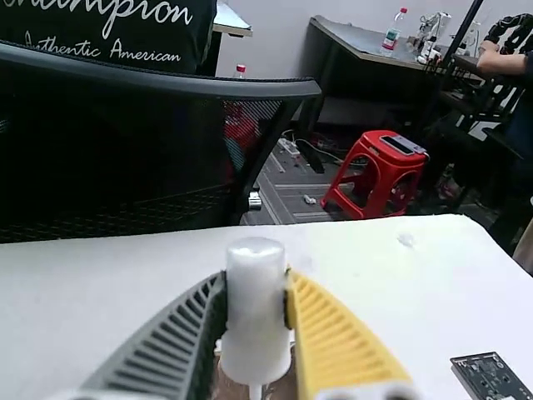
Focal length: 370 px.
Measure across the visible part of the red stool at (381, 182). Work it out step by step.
Real size ≈ 38.8 cm
Edge pixels: (343, 161), (409, 198)
Size in pixels = √((409 - 343)² + (198 - 161)²) = 76 px
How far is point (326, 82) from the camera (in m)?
2.15
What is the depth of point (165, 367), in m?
0.08
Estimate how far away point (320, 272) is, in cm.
48.9
